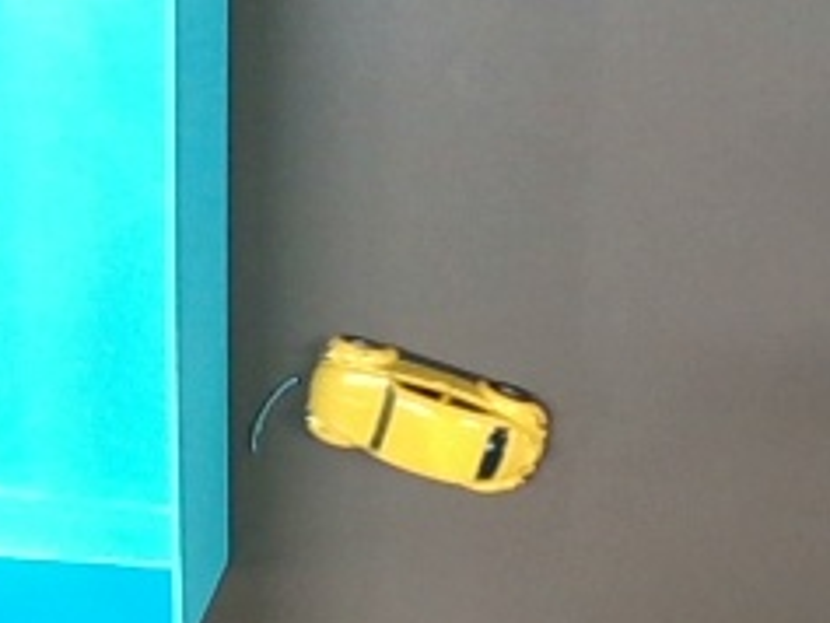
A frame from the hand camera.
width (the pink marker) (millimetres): Pink marker not found.
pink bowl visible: NO.
